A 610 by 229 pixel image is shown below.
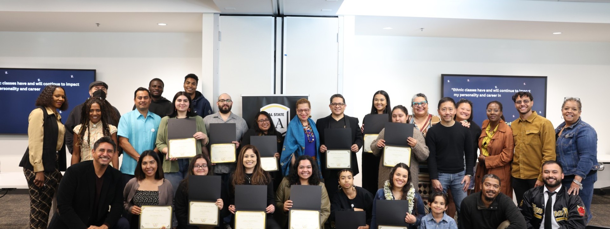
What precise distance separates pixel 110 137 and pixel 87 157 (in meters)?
0.27

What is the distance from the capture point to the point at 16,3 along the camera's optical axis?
17.7ft

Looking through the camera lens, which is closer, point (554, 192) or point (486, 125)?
point (554, 192)

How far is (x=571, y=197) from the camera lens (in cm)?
376

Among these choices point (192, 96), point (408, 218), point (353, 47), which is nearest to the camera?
point (408, 218)

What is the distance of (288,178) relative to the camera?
4.14 m

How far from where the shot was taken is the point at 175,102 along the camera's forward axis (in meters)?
4.32

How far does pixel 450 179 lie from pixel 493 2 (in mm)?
2799

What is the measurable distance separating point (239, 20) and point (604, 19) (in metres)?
4.75

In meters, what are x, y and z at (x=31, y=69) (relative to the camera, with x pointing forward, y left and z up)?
(6.68, 4.14, 0.68)

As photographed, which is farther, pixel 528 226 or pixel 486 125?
pixel 486 125

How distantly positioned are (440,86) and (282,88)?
280 centimetres

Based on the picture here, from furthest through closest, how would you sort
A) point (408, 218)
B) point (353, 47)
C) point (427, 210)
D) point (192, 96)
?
point (353, 47)
point (192, 96)
point (427, 210)
point (408, 218)

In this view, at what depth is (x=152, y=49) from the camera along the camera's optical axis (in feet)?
22.2

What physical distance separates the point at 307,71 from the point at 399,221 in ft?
8.03

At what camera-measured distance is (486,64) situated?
277 inches

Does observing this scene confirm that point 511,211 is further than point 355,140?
No

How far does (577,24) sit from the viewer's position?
19.3 feet

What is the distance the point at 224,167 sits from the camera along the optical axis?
4.41 meters

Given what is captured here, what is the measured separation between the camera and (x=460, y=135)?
413 cm

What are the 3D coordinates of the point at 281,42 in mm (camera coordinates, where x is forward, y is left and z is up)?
(5520, 300, 904)

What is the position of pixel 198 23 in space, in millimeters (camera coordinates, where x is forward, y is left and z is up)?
(6059, 1463, 1245)

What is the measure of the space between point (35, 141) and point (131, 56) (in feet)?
9.29
